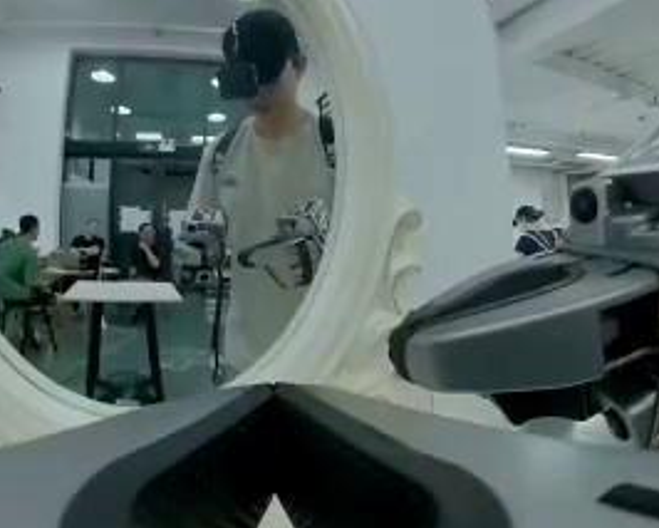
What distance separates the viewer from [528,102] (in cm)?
386.4

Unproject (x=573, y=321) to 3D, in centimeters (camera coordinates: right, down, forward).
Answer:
(8.6, 2.2, 12.5)

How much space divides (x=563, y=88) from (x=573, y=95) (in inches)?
14.36

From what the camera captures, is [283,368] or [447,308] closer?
[447,308]

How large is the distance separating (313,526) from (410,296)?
0.351m

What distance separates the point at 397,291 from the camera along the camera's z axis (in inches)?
16.77

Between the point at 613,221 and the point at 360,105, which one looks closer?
the point at 613,221

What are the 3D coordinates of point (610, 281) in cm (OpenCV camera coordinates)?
(11.0, 1.0, 13.3)

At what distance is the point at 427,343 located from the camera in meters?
0.142

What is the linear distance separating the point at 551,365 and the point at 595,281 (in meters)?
0.040

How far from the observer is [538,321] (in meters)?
0.128

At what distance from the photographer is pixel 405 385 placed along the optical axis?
0.441 meters

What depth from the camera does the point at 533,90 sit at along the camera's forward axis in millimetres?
3423

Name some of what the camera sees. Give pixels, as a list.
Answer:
- mirror [102,60]

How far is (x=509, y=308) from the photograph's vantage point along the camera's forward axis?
14.0 cm

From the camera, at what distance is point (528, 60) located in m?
2.629

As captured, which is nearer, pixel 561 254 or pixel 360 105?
pixel 561 254

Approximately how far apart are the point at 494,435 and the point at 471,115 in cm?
51.4
